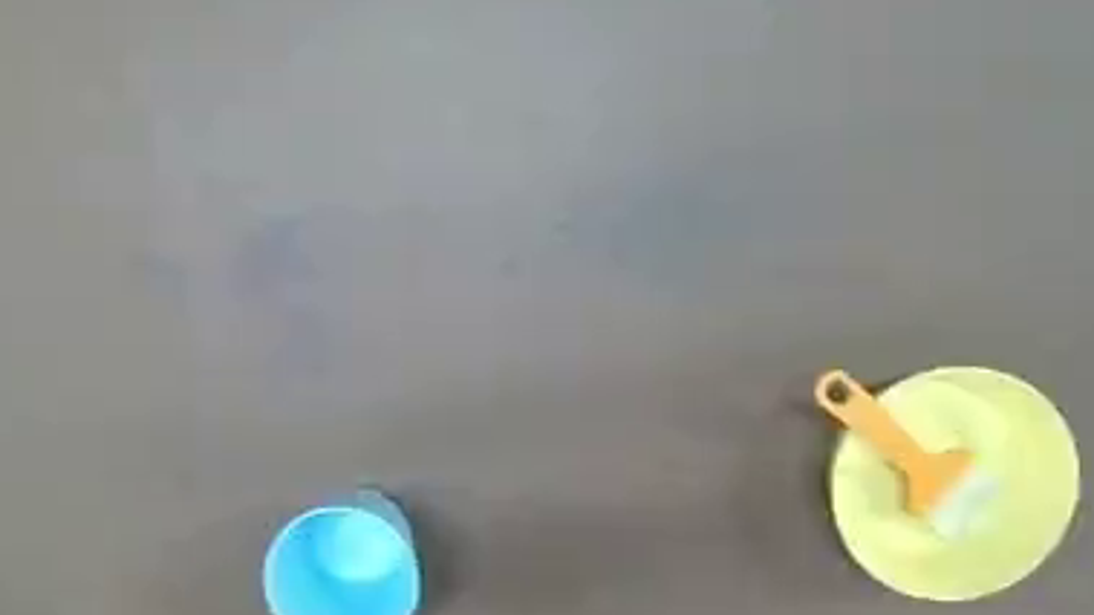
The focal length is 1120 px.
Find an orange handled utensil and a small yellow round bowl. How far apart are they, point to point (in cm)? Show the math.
Orange handled utensil: pixel (948, 489), depth ≈ 58.6 cm
Small yellow round bowl: pixel (988, 411), depth ≈ 57.6 cm
Offset in the image plane ≈ 4.4 cm
Depth offset = 58.6 − 57.6 = 1.0 cm
Total distance = √(offset in the image plane² + depth offset²) = √(4.4² + 1.0²) = 4.5 cm
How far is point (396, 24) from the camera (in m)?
0.578
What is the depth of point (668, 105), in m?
0.573
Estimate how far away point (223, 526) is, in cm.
63.3
